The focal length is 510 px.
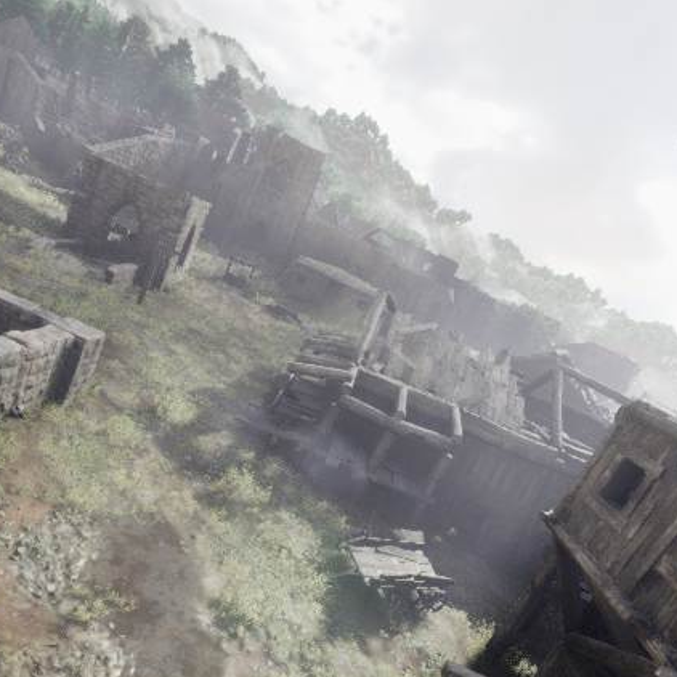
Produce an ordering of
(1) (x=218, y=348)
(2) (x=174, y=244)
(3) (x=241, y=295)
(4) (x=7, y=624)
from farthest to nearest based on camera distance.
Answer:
(3) (x=241, y=295) > (2) (x=174, y=244) > (1) (x=218, y=348) > (4) (x=7, y=624)

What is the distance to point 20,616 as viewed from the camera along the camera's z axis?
8.89 meters

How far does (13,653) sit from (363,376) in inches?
584

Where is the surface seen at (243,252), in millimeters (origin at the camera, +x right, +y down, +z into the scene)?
(-8792, -7685, 48077)

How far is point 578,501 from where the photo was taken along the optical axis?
1043 centimetres

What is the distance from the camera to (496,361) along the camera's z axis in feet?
79.2

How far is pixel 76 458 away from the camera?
1368cm

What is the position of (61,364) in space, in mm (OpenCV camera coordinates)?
(-8115, 830, 15030)

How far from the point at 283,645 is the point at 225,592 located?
1796 millimetres

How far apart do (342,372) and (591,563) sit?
445 inches

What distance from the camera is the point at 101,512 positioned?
476 inches

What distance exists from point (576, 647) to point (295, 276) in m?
35.9

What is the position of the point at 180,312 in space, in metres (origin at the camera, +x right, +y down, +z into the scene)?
(-8.96, -1.38, 29.33)

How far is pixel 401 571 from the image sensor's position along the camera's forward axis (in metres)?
14.7

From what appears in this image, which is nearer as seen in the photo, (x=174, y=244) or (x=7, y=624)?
(x=7, y=624)

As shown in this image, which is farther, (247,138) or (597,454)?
(247,138)

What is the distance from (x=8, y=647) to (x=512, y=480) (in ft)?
59.0

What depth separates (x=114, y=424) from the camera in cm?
1587

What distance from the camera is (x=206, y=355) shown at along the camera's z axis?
1006 inches

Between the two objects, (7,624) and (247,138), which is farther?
(247,138)

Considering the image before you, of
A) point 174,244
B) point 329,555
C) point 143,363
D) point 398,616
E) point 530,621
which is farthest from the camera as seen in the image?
point 174,244

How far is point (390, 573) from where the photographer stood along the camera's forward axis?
13.3m

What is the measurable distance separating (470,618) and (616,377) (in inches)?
2845
